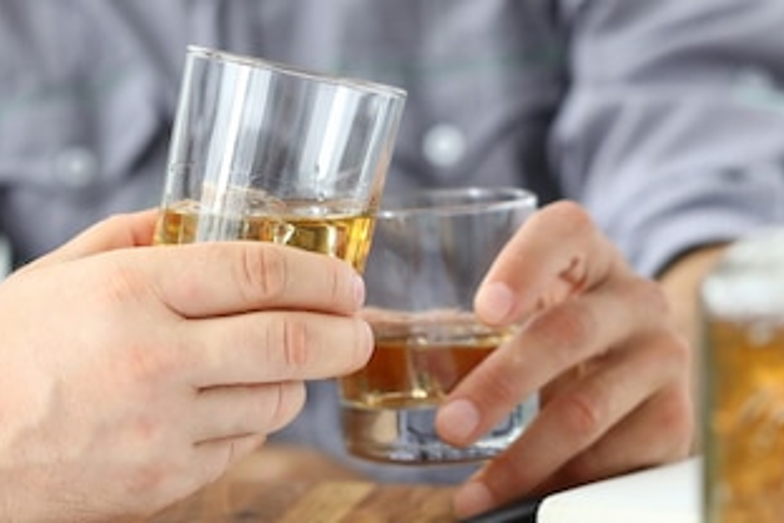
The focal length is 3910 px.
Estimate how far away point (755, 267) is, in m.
0.955
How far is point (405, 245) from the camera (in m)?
1.314
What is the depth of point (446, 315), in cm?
131.6
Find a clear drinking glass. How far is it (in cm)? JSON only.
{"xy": [428, 323], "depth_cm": 131.0}
